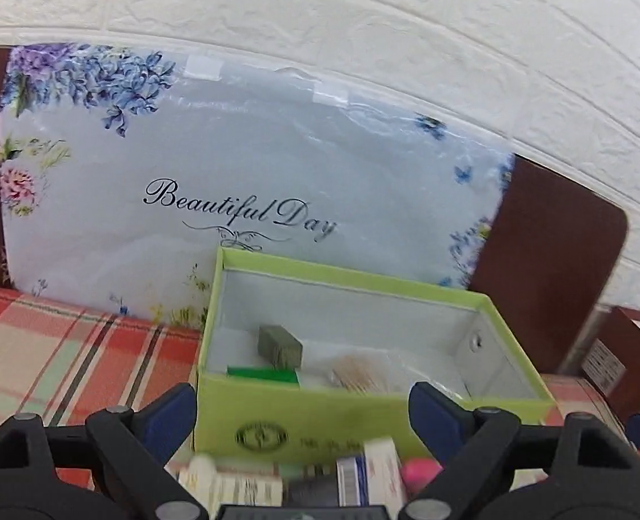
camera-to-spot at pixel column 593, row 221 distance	40.9 cm
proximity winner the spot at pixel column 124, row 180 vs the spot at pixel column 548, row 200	the spot at pixel column 124, row 180
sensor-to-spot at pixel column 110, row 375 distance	31.1 cm
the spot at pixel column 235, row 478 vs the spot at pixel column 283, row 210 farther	the spot at pixel column 283, row 210
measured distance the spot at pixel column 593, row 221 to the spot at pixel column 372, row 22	31.8 cm
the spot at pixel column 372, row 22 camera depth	32.4 cm
